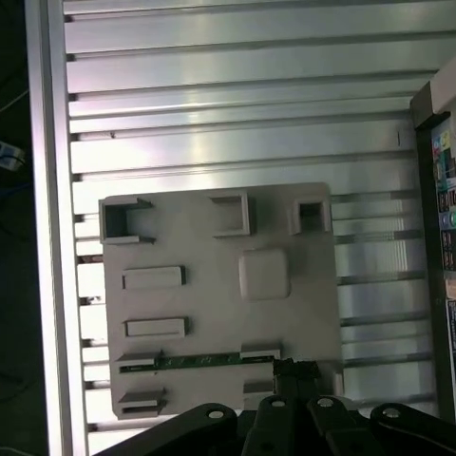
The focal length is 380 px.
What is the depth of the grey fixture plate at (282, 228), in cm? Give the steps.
Real span: about 21.7 cm
Opposite edges: (106, 312), (337, 295)
Span in pixels = sqrt((337 - 106)^2 + (312 - 295)^2) = 232 px
Distance = focal length * real span / span in pixels = 380 * 21.7 / 232 = 35.5 cm
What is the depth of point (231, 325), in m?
0.351
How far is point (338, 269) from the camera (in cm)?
36.3
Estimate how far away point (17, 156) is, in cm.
116.3
